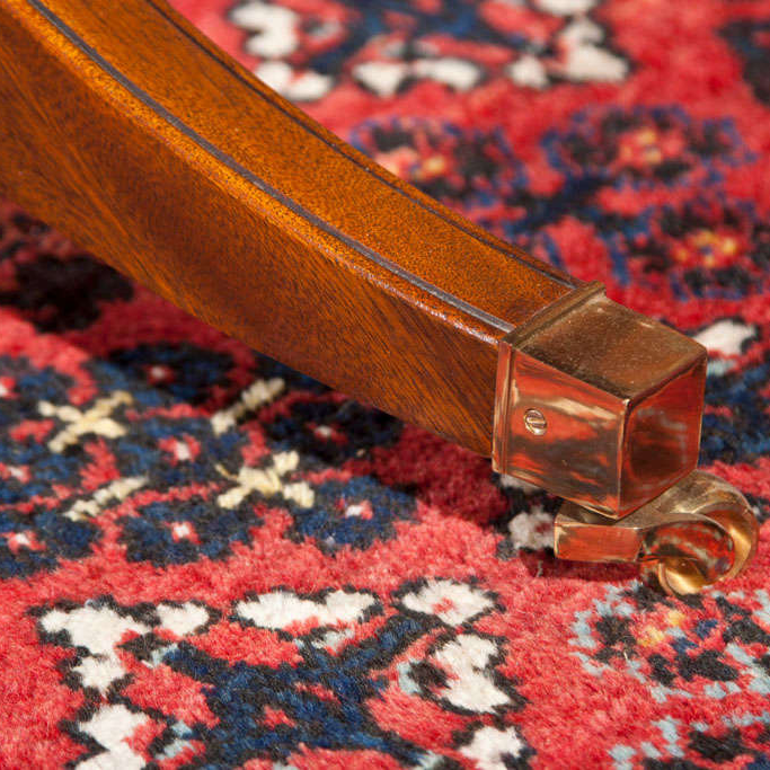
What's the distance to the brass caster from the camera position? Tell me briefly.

The distance between the lens and the brass caster is 49.2 cm.

